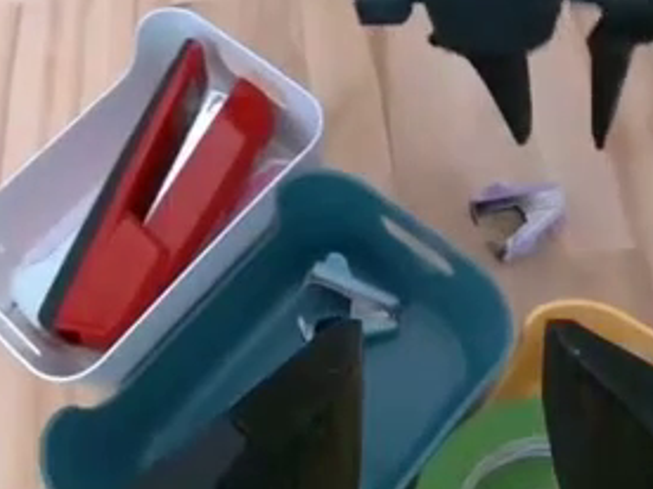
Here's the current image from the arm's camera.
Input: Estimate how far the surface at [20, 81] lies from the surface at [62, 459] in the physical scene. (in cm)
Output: I'd say 30.0 cm.
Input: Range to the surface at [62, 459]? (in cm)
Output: It's roughly 36.2 cm from the lens.
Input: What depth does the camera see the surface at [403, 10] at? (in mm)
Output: Its depth is about 357 mm.
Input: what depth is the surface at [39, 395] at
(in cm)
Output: Close to 45.4 cm.
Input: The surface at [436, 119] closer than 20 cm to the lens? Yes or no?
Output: No.
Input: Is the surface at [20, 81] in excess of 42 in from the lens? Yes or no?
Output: No.
